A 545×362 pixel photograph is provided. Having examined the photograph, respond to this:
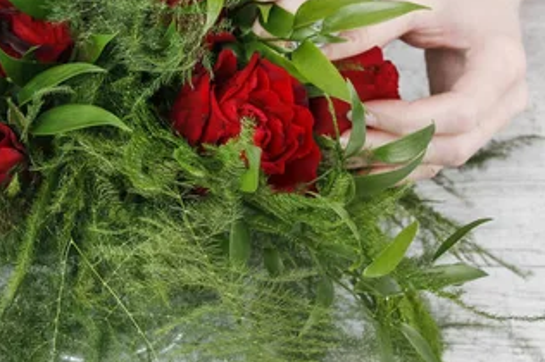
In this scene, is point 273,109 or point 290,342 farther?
point 290,342

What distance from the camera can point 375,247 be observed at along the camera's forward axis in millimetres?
408

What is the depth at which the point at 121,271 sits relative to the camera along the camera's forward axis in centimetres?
38

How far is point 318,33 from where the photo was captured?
400 mm

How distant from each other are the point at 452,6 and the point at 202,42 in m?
0.24

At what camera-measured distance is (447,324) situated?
1.66ft

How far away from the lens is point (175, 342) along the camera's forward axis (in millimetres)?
433

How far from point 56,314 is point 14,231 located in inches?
1.7

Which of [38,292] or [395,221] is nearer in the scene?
[38,292]

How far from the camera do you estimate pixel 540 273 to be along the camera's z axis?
0.60m

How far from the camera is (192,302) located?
0.43 meters

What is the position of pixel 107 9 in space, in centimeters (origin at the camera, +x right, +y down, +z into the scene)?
(-7, -8, 38)

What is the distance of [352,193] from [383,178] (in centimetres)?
2

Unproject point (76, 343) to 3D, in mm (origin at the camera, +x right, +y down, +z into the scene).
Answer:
(-92, 77, 411)

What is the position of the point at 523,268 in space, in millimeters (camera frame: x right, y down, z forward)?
(165, 57, 604)

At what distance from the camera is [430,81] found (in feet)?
2.04

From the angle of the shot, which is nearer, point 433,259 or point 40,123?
point 40,123

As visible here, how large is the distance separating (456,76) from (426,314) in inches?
7.3

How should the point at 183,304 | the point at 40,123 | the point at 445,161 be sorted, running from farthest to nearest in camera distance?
the point at 445,161 → the point at 183,304 → the point at 40,123

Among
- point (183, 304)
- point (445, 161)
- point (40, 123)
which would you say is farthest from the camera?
point (445, 161)

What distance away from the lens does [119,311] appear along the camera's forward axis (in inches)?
15.8

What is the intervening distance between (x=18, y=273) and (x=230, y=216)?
0.10 metres

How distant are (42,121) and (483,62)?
0.30 metres
